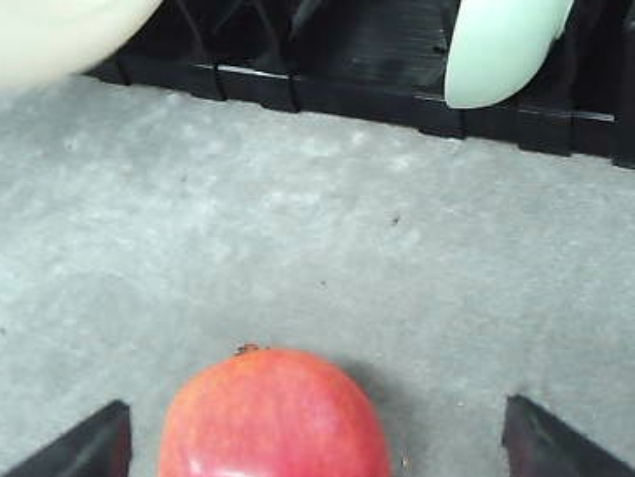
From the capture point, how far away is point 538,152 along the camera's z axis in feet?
1.130

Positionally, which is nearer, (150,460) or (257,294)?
(150,460)

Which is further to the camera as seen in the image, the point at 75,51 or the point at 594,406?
the point at 75,51

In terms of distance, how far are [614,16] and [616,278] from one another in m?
0.121

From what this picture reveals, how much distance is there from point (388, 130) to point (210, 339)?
0.430 feet

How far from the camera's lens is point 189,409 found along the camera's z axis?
24.9 cm

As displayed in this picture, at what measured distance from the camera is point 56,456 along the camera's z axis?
0.338ft

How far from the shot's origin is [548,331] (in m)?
0.298

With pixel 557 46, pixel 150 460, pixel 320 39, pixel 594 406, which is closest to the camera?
pixel 594 406

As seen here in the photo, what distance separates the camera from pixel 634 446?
26.6 cm

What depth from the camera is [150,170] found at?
1.380ft

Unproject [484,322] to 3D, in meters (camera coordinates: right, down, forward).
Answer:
(0.065, 0.033, 0.309)

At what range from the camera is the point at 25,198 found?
443 millimetres

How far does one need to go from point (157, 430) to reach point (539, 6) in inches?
8.72

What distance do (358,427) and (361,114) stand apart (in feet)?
0.603

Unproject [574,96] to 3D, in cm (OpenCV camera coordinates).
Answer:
(10.4, -5.7, 31.9)

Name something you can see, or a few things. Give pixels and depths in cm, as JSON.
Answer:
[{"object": "pomegranate", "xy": [274, 474], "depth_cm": 22.9}]

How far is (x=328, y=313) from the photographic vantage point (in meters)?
0.335
